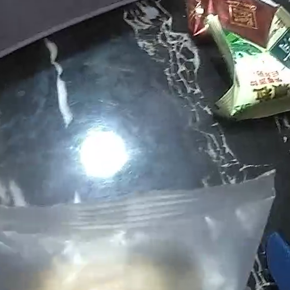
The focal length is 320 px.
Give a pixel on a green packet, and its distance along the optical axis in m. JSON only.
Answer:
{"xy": [274, 78], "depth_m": 0.133}

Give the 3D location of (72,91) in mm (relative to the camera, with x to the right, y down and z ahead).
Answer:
(-35, -26, 151)

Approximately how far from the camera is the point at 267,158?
0.14 m

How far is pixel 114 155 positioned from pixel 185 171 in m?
0.03

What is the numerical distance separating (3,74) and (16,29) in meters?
0.03

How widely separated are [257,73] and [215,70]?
29 mm

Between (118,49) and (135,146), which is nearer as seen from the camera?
(135,146)

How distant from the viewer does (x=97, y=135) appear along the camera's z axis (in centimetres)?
13.9

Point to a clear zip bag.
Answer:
[123, 265]

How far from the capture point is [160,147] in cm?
13.6

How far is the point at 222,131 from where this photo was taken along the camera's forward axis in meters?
0.14

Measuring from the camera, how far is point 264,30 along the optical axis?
163 mm

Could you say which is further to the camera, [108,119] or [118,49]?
[118,49]

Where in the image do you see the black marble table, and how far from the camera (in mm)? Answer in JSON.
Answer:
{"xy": [40, 120], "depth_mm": 142}

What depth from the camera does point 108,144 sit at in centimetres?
13.7

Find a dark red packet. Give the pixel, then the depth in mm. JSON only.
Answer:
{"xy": [226, 11], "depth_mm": 165}

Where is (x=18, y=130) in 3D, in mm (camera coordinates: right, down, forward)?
(-58, -6, 139)

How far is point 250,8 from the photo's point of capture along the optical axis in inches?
6.64

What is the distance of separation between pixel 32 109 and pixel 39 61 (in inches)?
1.27

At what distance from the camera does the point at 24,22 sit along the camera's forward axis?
15.4cm
